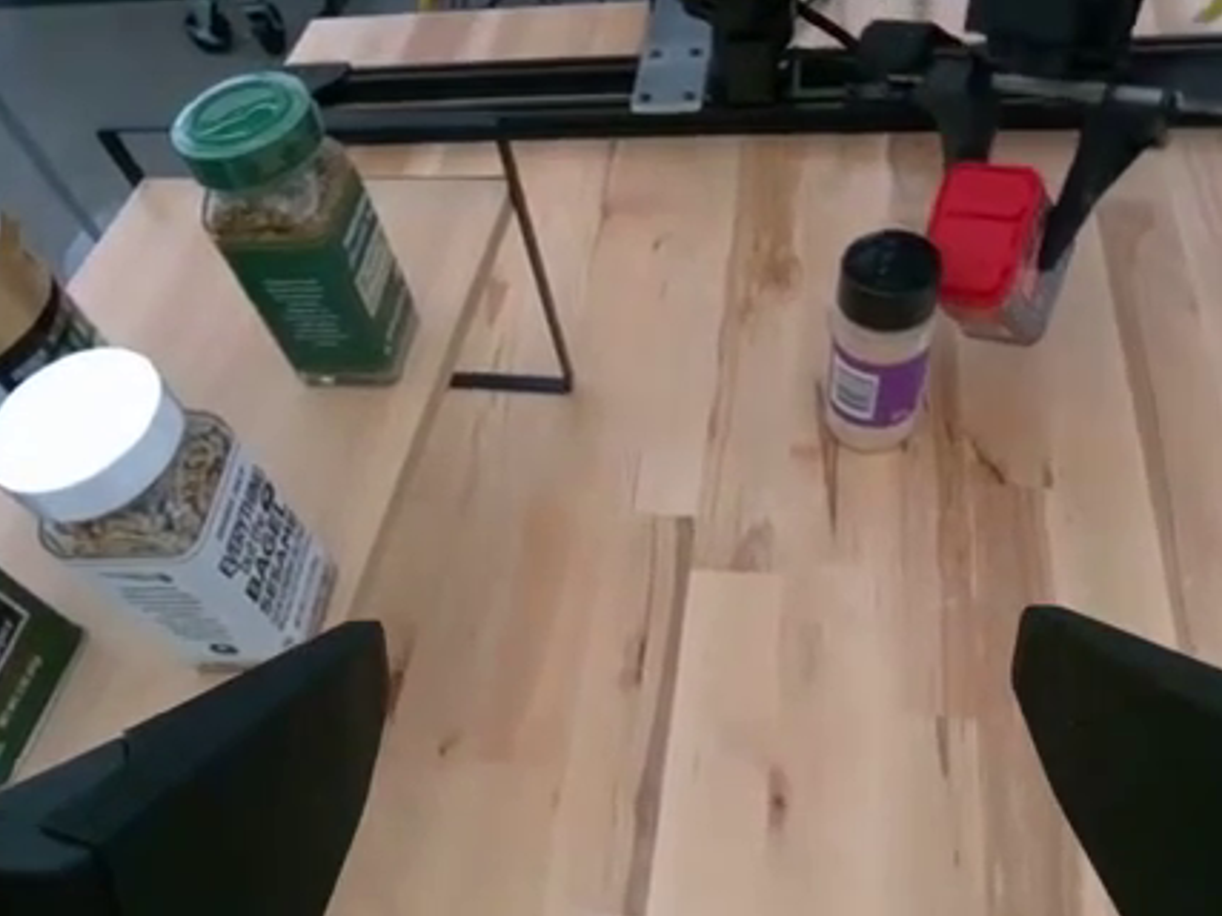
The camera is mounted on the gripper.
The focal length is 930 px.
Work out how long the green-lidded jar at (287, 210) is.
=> It's about 113 millimeters long.
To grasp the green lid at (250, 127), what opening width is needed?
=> Roughly 42 millimeters.
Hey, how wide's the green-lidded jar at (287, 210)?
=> Around 52 millimeters across.
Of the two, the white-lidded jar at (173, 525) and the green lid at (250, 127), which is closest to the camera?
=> The white-lidded jar is nearer the lens.
